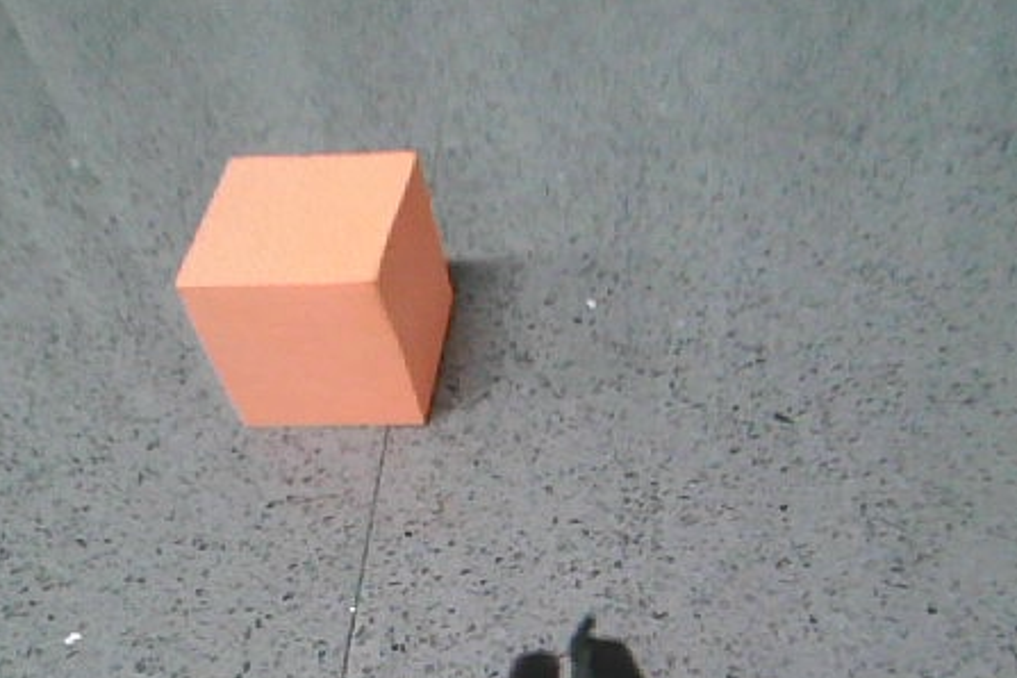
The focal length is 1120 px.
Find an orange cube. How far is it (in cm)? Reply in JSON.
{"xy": [315, 290], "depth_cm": 31.4}
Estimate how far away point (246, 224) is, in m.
0.334
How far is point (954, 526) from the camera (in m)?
0.311
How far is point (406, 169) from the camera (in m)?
0.345
